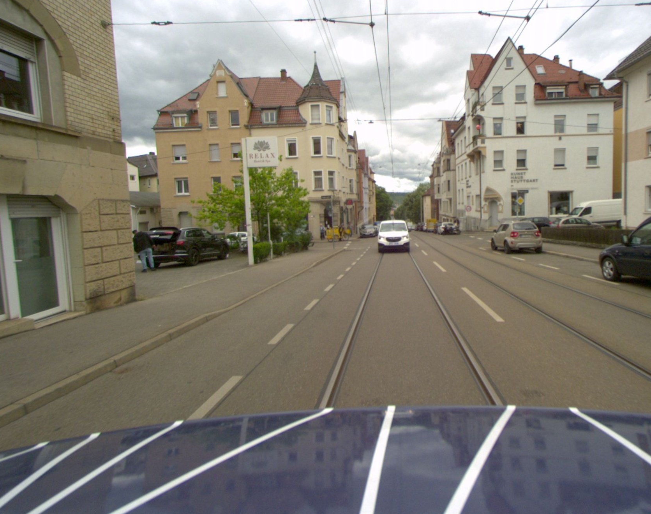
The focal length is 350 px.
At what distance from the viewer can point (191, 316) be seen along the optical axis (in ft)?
25.4

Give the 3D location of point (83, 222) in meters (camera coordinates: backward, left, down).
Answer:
(-7.42, 4.25, -0.67)

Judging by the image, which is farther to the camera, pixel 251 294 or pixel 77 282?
pixel 251 294

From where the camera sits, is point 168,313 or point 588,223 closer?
point 168,313

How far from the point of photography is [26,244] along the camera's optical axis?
7213mm

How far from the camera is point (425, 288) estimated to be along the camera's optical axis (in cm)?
940

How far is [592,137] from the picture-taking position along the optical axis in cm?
2874

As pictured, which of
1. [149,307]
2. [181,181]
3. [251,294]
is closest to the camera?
[149,307]

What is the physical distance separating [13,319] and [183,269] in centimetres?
1027

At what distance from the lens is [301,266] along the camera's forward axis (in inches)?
596

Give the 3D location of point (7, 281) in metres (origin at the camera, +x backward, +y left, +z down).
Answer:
(-6.52, 4.71, 0.32)

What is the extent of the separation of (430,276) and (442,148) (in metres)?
55.5

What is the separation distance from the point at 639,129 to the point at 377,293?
59.9 ft

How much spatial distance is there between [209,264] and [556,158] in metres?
31.4

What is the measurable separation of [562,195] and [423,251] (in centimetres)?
2470

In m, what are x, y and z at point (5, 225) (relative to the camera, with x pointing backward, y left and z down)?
(-6.48, 4.77, -0.53)

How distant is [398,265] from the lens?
14.9 metres

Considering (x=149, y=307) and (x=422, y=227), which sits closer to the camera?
(x=149, y=307)

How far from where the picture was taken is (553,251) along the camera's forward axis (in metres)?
15.7

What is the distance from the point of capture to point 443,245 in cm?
2384

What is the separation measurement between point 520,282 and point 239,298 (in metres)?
7.41

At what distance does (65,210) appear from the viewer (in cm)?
706

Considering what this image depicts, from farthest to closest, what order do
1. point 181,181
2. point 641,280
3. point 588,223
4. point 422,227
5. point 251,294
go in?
1. point 422,227
2. point 181,181
3. point 588,223
4. point 251,294
5. point 641,280
